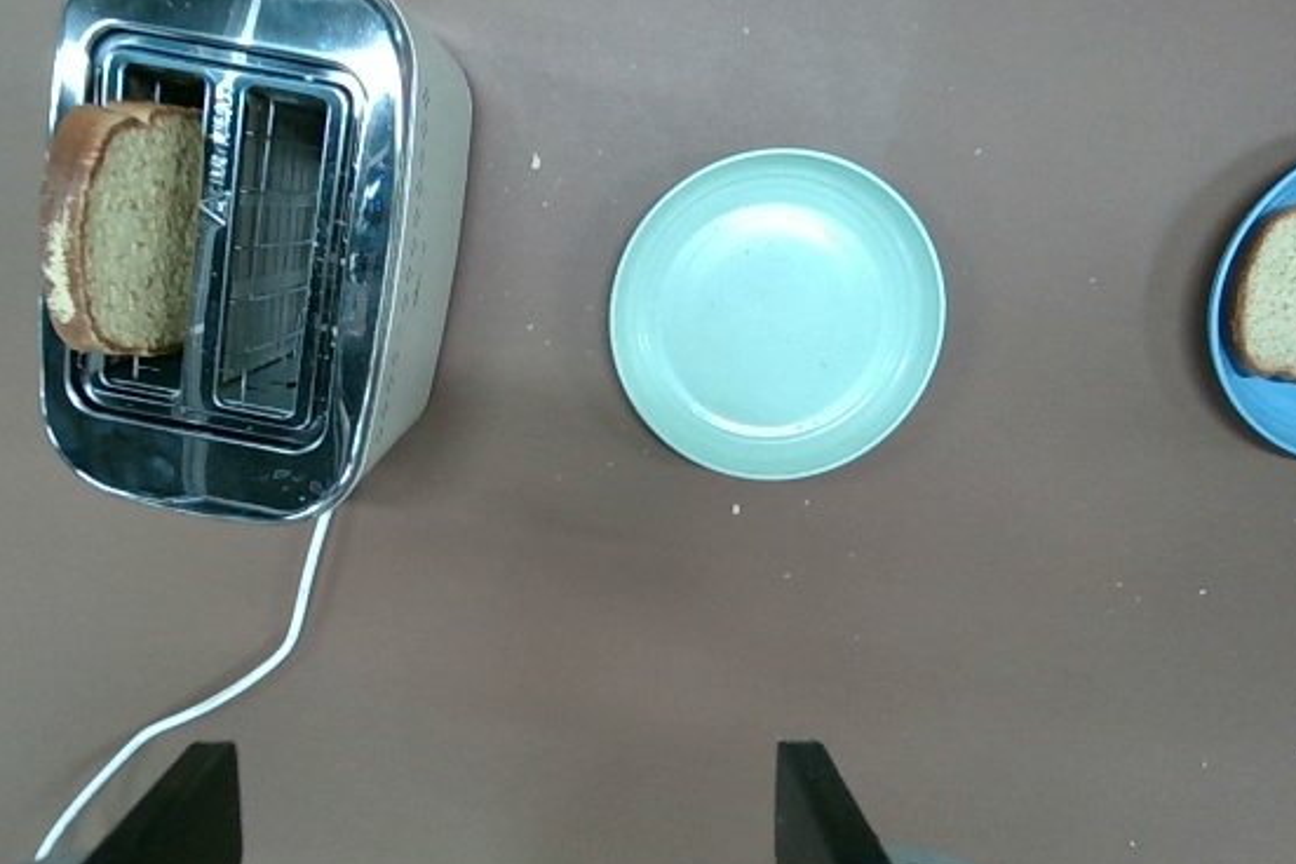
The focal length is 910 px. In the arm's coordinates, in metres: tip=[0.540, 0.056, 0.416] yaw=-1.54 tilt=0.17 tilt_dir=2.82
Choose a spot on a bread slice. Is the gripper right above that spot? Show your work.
Bread slice: pixel (120, 196)
Spot straight below the gripper: (592, 349)
Offset right in the image ~ -0.179 m
Offset up in the image ~ 0.100 m
Image right, in the arm's axes = (cos(yaw), sin(yaw)) = (cos(-1.54), sin(-1.54)) = (0.031, -1.000)
Image up, in the arm's axes = (-sin(yaw), cos(yaw)) = (1.000, 0.031)
Move = offset right * image right + offset up * image up = -0.179 * (0.031, -1.000) + 0.100 * (1.000, 0.031) = (0.094, 0.182) m
Goal = tip + move = (0.540, 0.056) + (0.094, 0.182) = (0.634, 0.238) m
Length of the move = sqrt(0.094**2 + 0.182**2) = 0.205 m
Lined up (within 0.02 m)? 0.205 >= 0.02, so no
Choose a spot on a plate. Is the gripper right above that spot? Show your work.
Plate: pixel (778, 313)
Spot straight below the gripper: (592, 349)
Offset right in the image ~ 0.115 m
Offset up in the image ~ 0.021 m
Image right, in the arm's axes = (cos(yaw), sin(yaw)) = (cos(-1.54), sin(-1.54)) = (0.031, -1.000)
Image up, in the arm's axes = (-sin(yaw), cos(yaw)) = (1.000, 0.031)
Move = offset right * image right + offset up * image up = 0.115 * (0.031, -1.000) + 0.021 * (1.000, 0.031) = (0.025, -0.114) m
Goal = tip + move = (0.540, 0.056) + (0.025, -0.114) = (0.565, -0.058) m
Length of the move = sqrt(0.025**2 + (-0.114)**2) = 0.117 m
Lined up (within 0.02 m)? 0.117 >= 0.02, so no
